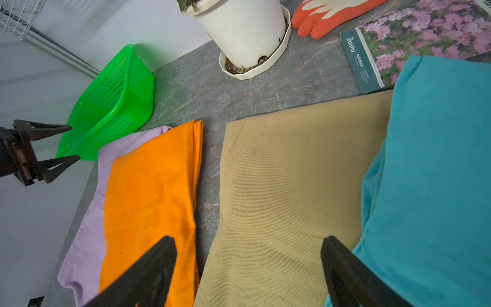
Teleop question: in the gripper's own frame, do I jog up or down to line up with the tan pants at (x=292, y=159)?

To aim directly at the tan pants at (x=292, y=159), the end effector must shift, in its own frame, down.

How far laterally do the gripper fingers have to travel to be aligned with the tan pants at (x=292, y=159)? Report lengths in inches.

Estimate: 2.5 inches to the right.

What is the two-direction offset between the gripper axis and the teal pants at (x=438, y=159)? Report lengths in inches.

In the gripper frame, pointing the fingers straight at the teal pants at (x=438, y=159) calls for a shift of 6.1 inches to the right and 0.8 inches up.

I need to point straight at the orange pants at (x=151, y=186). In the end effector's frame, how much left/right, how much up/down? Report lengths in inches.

Move the gripper 7.4 inches to the left and 4.8 inches down.

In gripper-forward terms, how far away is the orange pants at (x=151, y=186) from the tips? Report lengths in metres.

I'd say 0.213 metres.

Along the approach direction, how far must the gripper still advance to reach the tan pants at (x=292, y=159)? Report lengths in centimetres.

That'd be 14.4 centimetres.

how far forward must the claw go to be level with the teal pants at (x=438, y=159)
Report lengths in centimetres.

Around 6.0 centimetres forward.

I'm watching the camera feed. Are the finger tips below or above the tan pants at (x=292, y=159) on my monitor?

In the frame, the finger tips are below the tan pants at (x=292, y=159).

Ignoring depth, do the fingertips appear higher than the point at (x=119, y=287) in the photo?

Yes.

